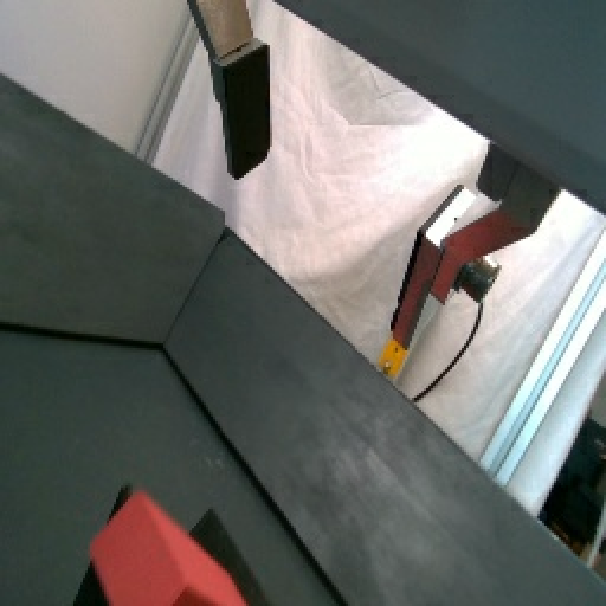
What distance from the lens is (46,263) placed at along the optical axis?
1.348 feet

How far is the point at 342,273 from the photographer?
2.104ft

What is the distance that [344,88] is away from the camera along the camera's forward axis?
0.723 m

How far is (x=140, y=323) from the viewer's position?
1.674ft

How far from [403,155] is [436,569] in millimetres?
477

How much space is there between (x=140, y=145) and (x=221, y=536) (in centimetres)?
87.3

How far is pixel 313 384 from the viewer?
501 millimetres

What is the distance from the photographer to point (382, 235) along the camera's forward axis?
0.620 metres

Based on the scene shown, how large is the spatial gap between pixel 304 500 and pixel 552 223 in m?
0.461

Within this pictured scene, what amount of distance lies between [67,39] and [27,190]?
21.57 inches

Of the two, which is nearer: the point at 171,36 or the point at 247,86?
the point at 247,86

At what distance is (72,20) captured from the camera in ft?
2.574

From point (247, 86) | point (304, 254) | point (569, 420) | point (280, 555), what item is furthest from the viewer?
point (304, 254)

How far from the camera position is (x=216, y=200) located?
32.06 inches

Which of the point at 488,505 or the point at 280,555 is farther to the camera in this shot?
the point at 488,505

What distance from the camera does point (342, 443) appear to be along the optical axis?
0.456 meters

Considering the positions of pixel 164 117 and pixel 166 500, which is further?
pixel 164 117

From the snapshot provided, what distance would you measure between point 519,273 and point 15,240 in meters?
0.644

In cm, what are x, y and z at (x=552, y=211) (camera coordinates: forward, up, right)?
(53.9, 10.3, 37.7)

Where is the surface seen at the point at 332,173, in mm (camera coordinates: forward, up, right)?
(695, 185, 69)

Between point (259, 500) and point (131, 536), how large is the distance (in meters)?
0.286

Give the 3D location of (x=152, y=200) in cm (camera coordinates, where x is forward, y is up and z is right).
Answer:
(55.1, 11.8, -21.3)

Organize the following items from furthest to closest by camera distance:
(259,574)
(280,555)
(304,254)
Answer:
(304,254) > (280,555) > (259,574)
